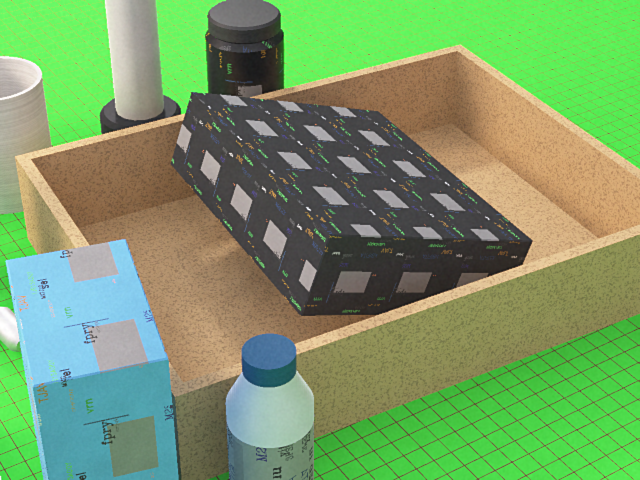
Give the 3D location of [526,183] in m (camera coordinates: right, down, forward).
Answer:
(0.172, -0.047, 1.021)

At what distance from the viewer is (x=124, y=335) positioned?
1.970ft

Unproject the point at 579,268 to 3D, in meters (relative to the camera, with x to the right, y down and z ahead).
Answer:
(0.174, 0.019, 0.822)

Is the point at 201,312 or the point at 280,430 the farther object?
the point at 201,312

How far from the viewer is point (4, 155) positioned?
3.128 feet

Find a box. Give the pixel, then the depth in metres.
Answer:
(339, 204), 0.802 metres

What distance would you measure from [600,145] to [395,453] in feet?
1.02

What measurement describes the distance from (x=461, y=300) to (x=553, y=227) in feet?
0.71

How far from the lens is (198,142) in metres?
0.89

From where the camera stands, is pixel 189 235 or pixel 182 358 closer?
pixel 182 358

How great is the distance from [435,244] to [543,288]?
3.09 inches

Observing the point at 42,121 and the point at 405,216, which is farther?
the point at 42,121

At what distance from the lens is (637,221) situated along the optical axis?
0.91 meters

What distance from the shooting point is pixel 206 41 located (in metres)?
0.99

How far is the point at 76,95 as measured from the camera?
1147mm

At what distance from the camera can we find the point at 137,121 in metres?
1.04

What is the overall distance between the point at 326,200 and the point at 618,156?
25.2cm

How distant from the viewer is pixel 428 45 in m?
1.24
